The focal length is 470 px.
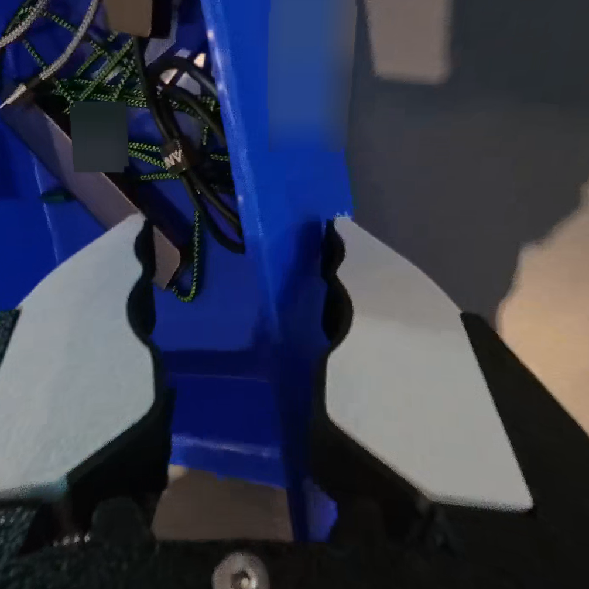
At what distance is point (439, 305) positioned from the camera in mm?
99

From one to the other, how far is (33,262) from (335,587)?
245mm

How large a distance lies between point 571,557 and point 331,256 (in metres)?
0.077

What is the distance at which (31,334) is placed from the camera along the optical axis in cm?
8.2

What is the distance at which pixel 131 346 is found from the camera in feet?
0.268

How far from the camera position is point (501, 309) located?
0.592 ft

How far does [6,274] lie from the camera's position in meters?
0.230

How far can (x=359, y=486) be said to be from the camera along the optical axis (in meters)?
0.074

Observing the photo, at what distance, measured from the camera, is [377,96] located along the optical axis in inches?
6.91

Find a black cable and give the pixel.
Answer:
[191, 180]

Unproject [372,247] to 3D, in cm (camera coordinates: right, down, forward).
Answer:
(1.8, -1.2, 11.4)

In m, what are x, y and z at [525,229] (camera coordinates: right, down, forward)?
(0.077, -0.023, 0.170)

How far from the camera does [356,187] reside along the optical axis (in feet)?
0.617

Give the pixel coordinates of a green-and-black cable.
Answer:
(99, 82)
